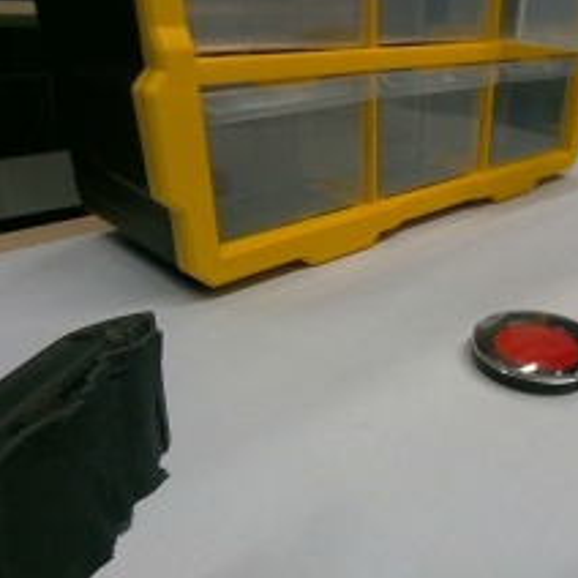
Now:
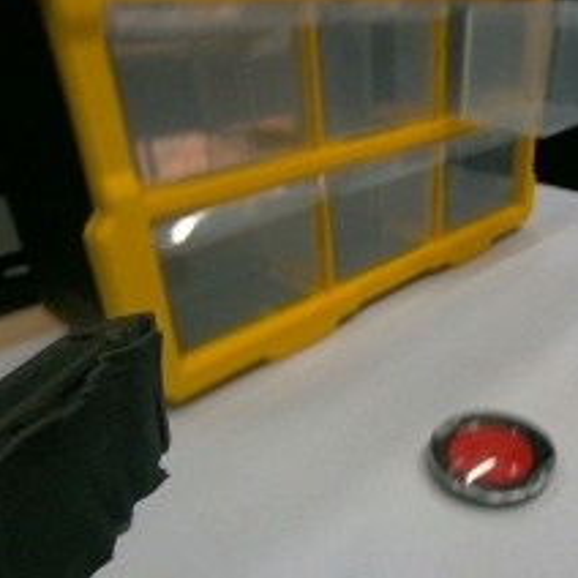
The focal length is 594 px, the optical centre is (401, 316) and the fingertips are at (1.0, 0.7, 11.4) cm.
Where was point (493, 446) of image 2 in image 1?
[540, 338]
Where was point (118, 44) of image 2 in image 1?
out of view
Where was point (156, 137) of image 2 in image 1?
[212, 5]
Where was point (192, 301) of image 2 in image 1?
[231, 202]
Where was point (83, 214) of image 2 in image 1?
[133, 70]
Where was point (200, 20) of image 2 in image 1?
out of view
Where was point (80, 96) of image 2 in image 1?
out of view
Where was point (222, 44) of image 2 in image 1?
out of view
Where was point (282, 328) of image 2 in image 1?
[322, 229]
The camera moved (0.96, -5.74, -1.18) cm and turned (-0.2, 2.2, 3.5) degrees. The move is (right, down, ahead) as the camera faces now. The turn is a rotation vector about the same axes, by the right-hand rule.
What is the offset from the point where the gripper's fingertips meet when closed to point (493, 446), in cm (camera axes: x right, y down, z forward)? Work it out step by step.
Match in image 1: (540, 338)
Lens distortion: small
Corrected for the turn = (540, 338) rotated by (0.2, -2.2, -3.5) degrees = (517, 328)
Disparity in y = 328 − 446 = -118 px
Pixels from centre = 328 − 316 = 12 px
Depth = (focal length × move down − pixels from centre × move ahead) / disparity = (594 × (-5.74) − 12 × (-1.18)) / (-118) = (-3409.56 − (-14.16)) / (-118) = -3395.4 / (-118) = 28.8 cm
Right of the camera = (x − centre x) × depth / focal length = (493 − 401) × 28.8 / 594 = 4.5 cm
Down from the camera = (y − centre y) × depth / focal length = (446 − 316) × 28.8 / 594 = 6.3 cm
Offset = (right, down, depth) − fingertips = (4.5, 6.3, 28.8) − (1.0, 0.7, 11.4) = (3.5, 5.6, 17.4) cm
If I closed now, would that point be between the fingertips? no
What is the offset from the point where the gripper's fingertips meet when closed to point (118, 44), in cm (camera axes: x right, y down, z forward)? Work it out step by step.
Match in image 1: out of view, so can't triangulate
Depth by eye ≈ 25.7 cm
Right of the camera ≈ -12.4 cm
Down from the camera ≈ -11.9 cm
Offset = (right, down, depth) − fingertips = (-12.4, -11.9, 25.7) − (1.0, 0.7, 11.4) = (-13.4, -12.6, 14.3) cm
If I closed now, would that point be between the fingertips? no
